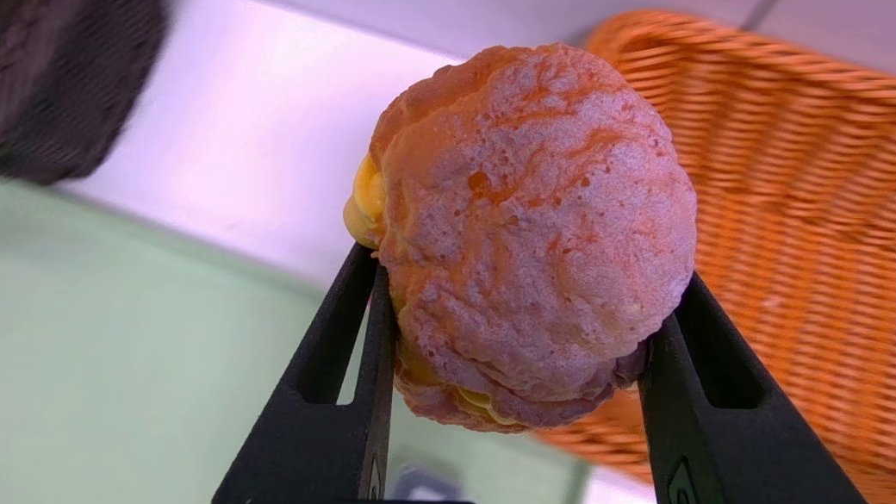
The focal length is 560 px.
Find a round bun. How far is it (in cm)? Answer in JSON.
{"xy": [532, 232], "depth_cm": 9.2}
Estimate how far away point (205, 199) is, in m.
0.323
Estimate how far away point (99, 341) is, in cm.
29.6
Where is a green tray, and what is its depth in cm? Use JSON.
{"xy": [99, 335], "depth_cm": 29.7}
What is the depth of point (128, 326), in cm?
29.9
